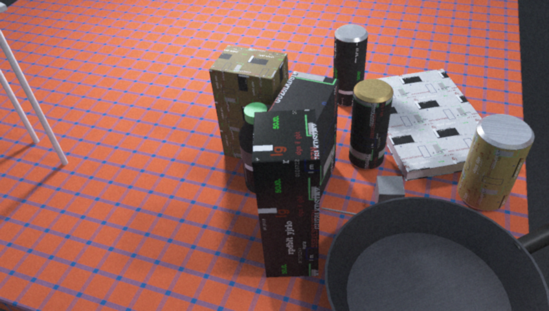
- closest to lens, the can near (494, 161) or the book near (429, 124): can
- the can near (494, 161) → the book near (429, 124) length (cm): 18
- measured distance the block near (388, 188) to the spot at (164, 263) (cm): 31
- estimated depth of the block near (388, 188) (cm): 63
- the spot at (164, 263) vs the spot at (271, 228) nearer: spot at (271, 228)
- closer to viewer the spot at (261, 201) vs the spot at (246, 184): spot at (261, 201)
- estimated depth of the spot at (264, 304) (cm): 56
